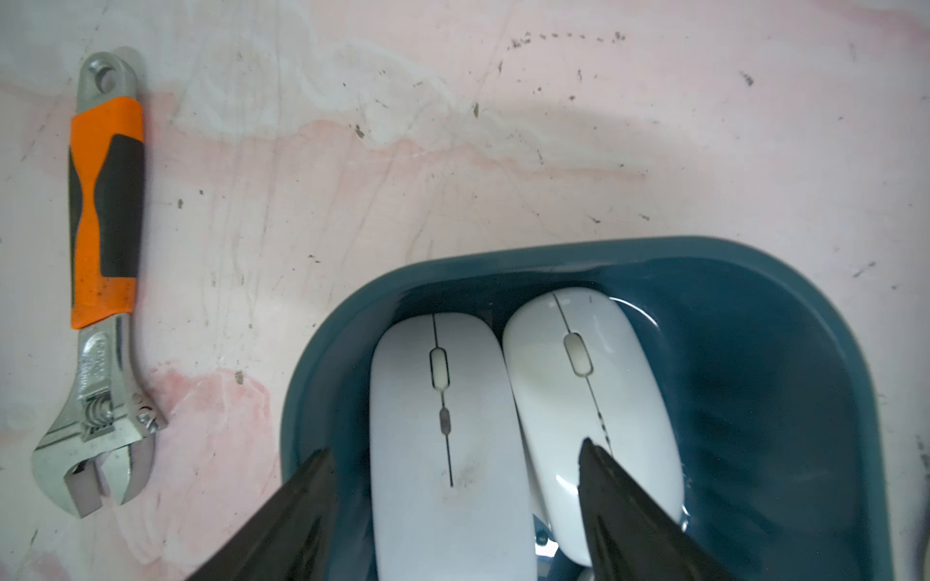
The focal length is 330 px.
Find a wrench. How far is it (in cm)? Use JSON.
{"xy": [98, 440], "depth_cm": 15.0}
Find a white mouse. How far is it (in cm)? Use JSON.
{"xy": [582, 382], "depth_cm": 12.7}
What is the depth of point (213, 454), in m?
0.162
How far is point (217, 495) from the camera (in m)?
0.162
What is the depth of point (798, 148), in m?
0.153
